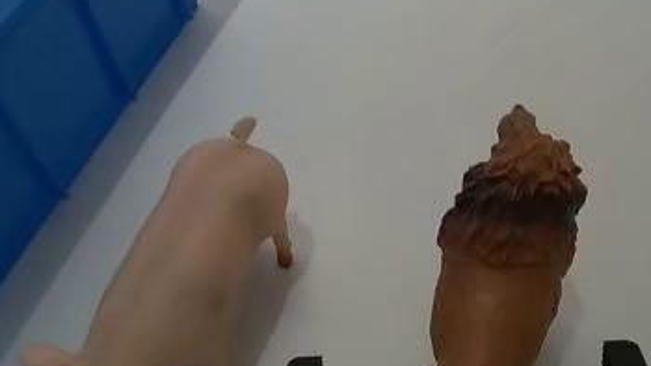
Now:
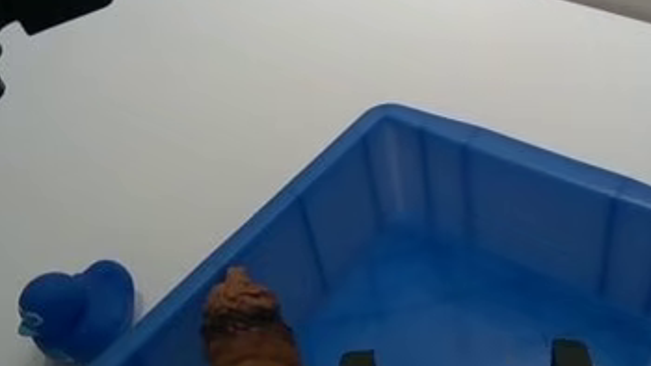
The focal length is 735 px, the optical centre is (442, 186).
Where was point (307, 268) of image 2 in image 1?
out of view
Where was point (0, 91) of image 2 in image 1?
moved
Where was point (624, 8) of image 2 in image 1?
out of view
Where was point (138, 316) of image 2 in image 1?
out of view
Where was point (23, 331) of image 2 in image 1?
out of view
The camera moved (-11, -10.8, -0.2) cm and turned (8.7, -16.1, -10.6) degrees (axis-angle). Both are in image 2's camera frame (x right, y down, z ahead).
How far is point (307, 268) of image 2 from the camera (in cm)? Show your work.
Match in image 1: out of view, so can't triangulate
Depth by eye ≈ 33.5 cm
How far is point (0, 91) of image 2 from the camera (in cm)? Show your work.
Match in image 1: it moved, so can't triangulate
Depth by eye ≈ 13.1 cm
